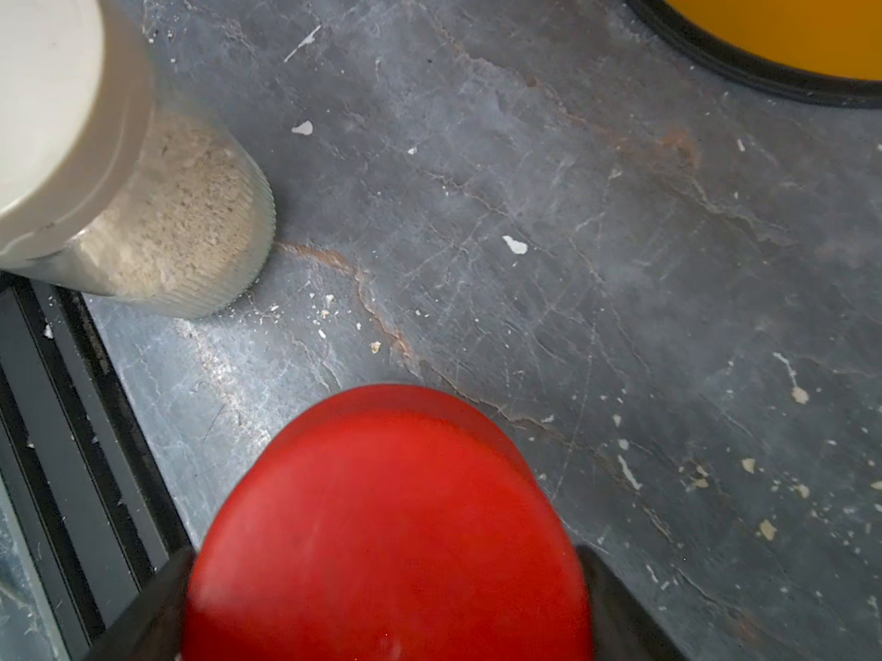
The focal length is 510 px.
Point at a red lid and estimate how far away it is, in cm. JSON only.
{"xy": [392, 612], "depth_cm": 7.6}
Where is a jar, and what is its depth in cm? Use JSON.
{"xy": [14, 146], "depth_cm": 12.1}
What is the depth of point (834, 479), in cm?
19.3
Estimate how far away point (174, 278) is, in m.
0.184
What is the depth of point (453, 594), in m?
0.077
